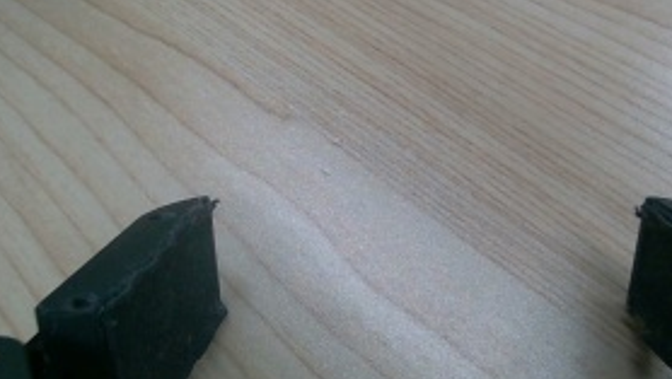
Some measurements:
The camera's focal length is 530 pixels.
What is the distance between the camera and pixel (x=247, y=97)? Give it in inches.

5.0 in

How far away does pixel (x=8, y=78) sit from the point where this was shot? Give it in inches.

5.3 in

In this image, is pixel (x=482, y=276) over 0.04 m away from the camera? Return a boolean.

true

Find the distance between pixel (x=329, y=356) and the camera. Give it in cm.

9.6 cm

